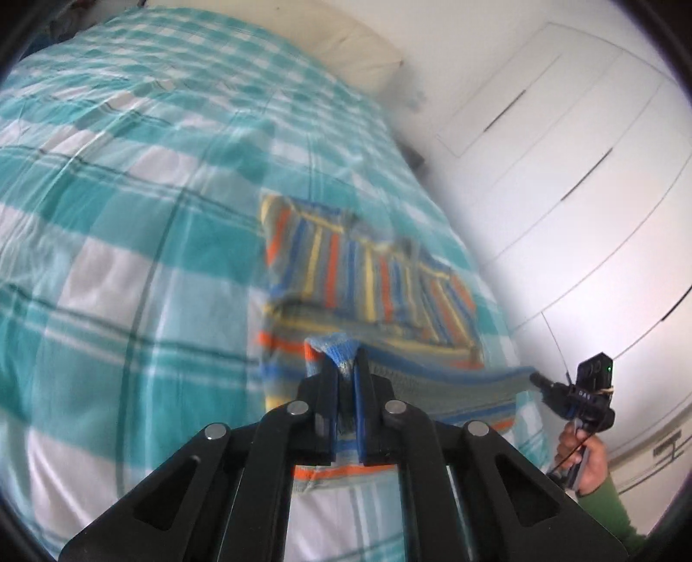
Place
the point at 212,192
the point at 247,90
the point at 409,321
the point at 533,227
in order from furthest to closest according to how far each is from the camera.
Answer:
the point at 533,227 → the point at 247,90 → the point at 409,321 → the point at 212,192

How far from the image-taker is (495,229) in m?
1.29

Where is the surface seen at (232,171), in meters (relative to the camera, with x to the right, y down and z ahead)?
(-0.151, -0.160, 0.322)

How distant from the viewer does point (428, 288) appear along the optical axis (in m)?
0.46

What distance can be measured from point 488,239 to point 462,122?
1031mm

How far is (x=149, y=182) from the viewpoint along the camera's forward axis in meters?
0.23

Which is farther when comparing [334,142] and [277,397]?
[334,142]

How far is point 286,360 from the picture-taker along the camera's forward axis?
22.4cm

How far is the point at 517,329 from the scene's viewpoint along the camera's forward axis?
108.1 centimetres

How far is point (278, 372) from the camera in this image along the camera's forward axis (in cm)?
21.2

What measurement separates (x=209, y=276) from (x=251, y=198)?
0.14 m

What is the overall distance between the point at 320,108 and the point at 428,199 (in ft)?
1.81

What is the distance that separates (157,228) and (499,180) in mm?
1676

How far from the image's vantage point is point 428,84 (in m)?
1.44

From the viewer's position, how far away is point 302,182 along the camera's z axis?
412 millimetres

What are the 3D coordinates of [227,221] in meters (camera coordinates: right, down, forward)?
(-0.128, -0.074, 0.274)

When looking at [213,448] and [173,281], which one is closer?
[213,448]

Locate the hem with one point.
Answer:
[454, 381]
